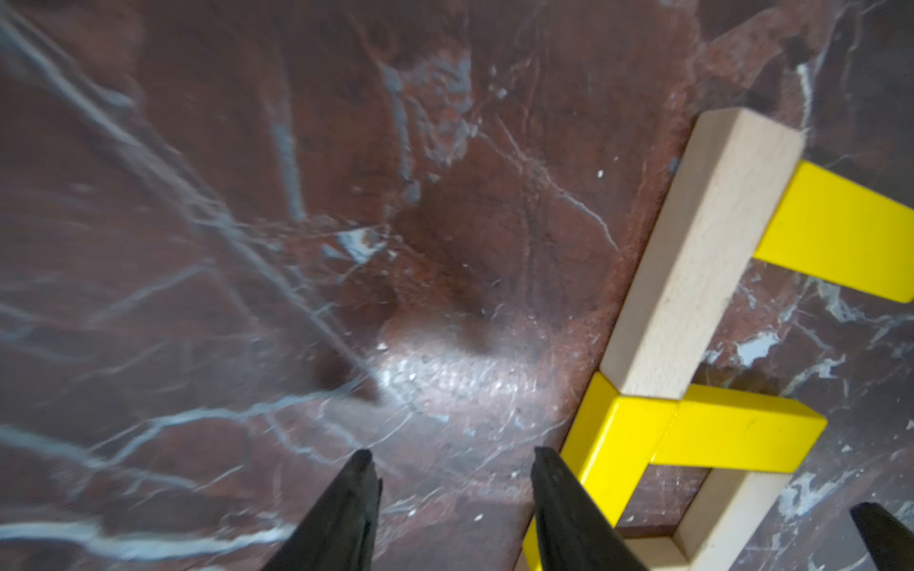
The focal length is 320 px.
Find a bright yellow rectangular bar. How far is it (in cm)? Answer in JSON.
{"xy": [620, 425], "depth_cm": 11.9}
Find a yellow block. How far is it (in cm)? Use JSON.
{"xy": [820, 221], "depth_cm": 10.6}
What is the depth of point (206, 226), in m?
0.09
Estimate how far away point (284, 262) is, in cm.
9.2
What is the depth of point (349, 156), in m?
0.09
